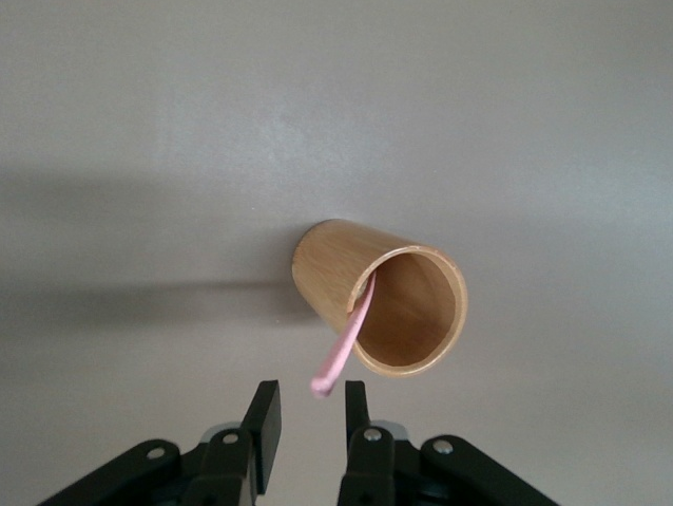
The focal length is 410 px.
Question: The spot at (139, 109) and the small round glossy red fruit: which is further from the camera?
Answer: The camera can't see the small round glossy red fruit from here.

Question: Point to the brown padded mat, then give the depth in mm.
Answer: This image doesn't seem to have a brown padded mat in it.

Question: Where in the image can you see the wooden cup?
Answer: (382, 308)

